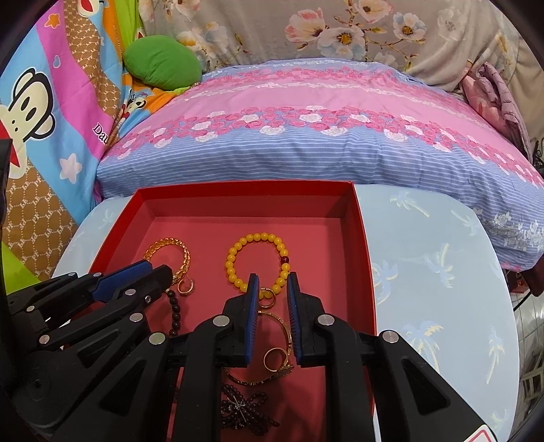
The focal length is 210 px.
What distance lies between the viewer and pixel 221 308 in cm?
16.5

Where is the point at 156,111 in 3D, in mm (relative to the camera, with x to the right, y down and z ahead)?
(-351, -354, 494)

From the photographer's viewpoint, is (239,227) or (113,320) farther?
(239,227)

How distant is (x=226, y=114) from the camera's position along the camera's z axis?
1.183 ft

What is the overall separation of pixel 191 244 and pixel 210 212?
0.137 feet

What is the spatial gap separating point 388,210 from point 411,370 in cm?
19.6

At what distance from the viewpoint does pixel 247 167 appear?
28.4cm

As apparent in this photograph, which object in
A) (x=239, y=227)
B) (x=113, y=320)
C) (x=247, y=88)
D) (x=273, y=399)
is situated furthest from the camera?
(x=247, y=88)

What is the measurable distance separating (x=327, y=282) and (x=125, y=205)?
12.62 inches

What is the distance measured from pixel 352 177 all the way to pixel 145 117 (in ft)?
1.879

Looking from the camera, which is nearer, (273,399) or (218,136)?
(273,399)

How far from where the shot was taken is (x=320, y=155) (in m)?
0.261

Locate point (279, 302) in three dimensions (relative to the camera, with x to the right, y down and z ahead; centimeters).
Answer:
(0.5, 6.0, 16.4)

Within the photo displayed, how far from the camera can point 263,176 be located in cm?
28.9

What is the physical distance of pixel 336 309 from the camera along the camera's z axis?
0.154m

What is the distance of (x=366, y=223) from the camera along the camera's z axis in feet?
0.670

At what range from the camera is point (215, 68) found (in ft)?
2.511
